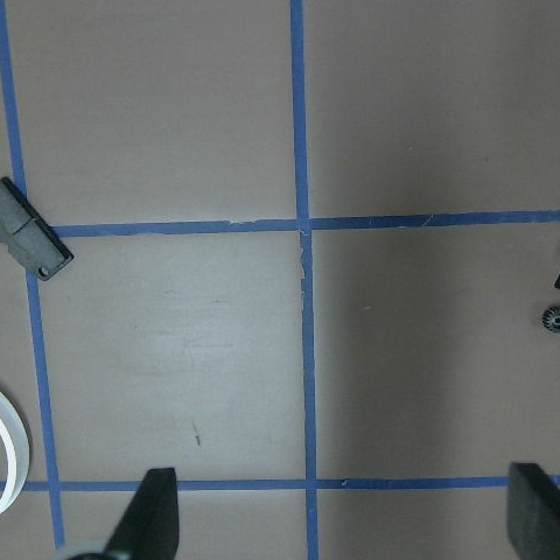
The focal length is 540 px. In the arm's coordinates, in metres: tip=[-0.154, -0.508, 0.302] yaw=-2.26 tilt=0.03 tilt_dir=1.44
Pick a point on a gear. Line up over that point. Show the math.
Gear: pixel (557, 320)
Where the gripper would land: (323, 302)
Error right in the image ≈ 0.198 m
Error up in the image ≈ -0.019 m
Image right, in the arm's axes = (cos(yaw), sin(yaw)) = (cos(-2.26), sin(-2.26)) = (-0.636, -0.772)
Image up, in the arm's axes = (-sin(yaw), cos(yaw)) = (0.772, -0.636)
Move = error right × image right + error up × image up = 0.198 × (-0.636, -0.772) + (-0.019) × (0.772, -0.636) = (-0.141, -0.141) m
New position = tip + move = (-0.154, -0.508) + (-0.141, -0.141) = (-0.295, -0.649) m
Distance to move = √((-0.141)² + (-0.141)²) = 0.199 m
Lined up before moving (within 0.02 m)? 0.199 ≥ 0.02, so no
